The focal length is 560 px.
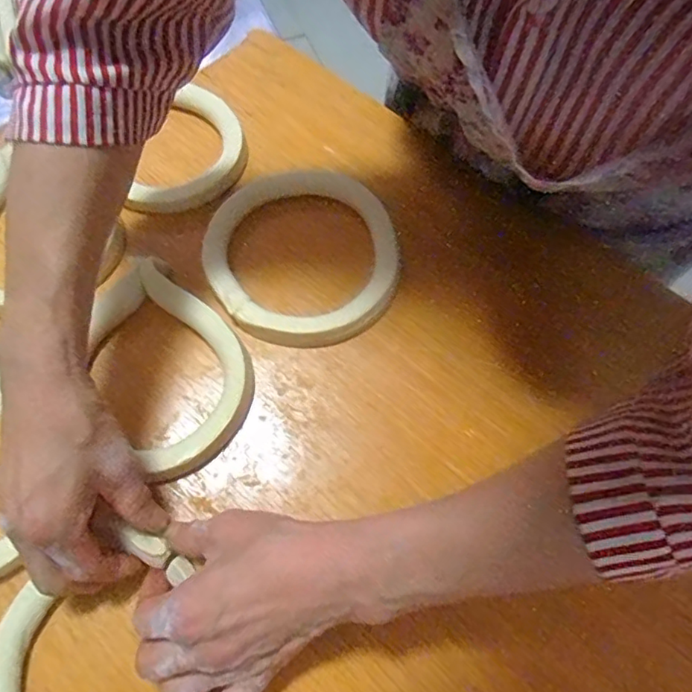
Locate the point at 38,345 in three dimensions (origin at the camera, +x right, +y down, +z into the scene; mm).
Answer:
(-166, 0, 293)

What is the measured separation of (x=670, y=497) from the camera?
245 mm

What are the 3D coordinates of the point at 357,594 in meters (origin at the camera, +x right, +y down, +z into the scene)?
(0.005, 0.122, 0.285)

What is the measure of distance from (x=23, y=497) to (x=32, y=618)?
0.323ft

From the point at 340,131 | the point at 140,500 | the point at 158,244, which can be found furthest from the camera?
the point at 340,131

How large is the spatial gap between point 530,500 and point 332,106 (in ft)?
1.366

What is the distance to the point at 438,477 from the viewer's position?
0.399 m

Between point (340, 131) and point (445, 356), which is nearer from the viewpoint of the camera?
point (445, 356)

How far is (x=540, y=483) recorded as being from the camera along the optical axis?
0.273 meters

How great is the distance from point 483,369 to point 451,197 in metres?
0.160

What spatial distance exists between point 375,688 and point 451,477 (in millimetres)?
135

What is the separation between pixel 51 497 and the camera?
0.287m

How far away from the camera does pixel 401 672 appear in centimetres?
35.0

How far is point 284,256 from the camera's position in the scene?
462mm

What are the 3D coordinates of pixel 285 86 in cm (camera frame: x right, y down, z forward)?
(-6.0, -26.0, 54.5)

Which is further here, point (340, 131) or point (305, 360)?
point (340, 131)

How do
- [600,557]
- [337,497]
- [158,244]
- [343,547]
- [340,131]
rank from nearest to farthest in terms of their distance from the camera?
[600,557] → [343,547] → [337,497] → [158,244] → [340,131]

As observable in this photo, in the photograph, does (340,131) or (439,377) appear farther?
(340,131)

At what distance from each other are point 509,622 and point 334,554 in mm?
143

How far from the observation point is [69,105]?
0.284 m

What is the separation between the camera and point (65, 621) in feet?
1.146

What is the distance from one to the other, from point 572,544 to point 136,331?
1.068 feet

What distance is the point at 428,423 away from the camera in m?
0.418
